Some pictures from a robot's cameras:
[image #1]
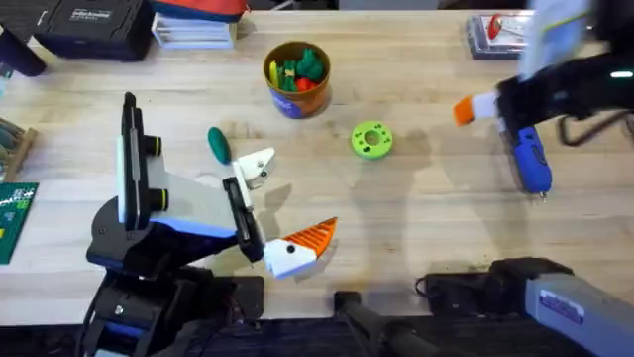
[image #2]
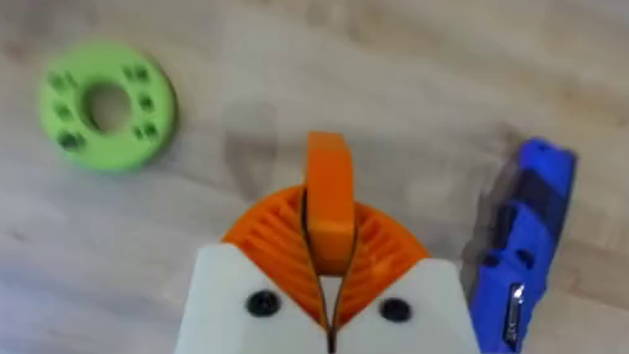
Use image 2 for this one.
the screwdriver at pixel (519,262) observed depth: 33 cm
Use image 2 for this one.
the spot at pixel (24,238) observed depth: 34 cm
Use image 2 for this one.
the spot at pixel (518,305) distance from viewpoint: 33 cm
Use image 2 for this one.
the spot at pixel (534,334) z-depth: 38 cm
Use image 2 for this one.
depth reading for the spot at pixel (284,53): 35 cm
